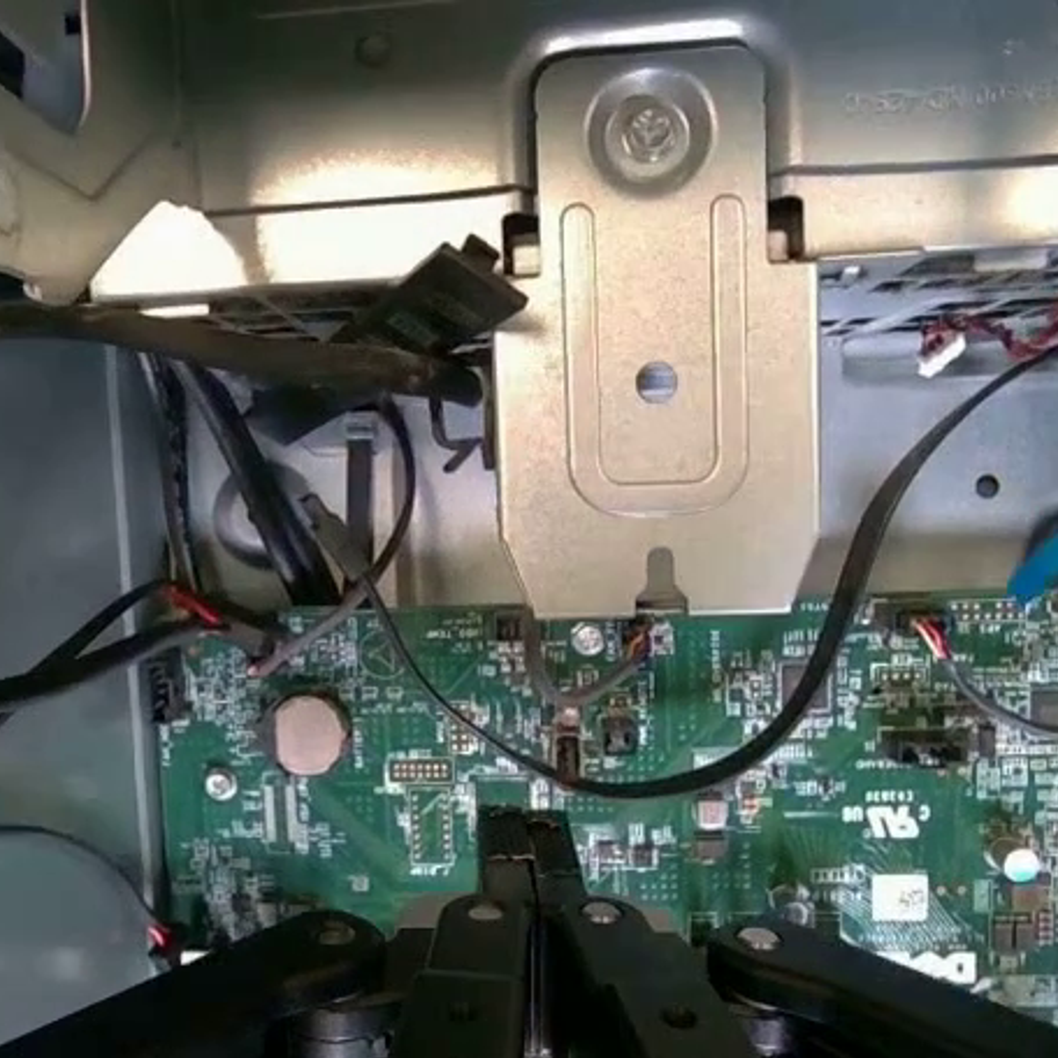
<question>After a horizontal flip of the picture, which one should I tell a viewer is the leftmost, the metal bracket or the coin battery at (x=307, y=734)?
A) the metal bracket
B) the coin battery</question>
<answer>A</answer>
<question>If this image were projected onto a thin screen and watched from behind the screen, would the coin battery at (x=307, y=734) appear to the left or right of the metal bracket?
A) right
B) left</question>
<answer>A</answer>
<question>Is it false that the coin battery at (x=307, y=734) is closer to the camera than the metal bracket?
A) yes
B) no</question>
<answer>A</answer>
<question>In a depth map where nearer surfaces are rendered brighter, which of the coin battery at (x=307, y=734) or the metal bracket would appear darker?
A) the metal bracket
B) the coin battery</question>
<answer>B</answer>
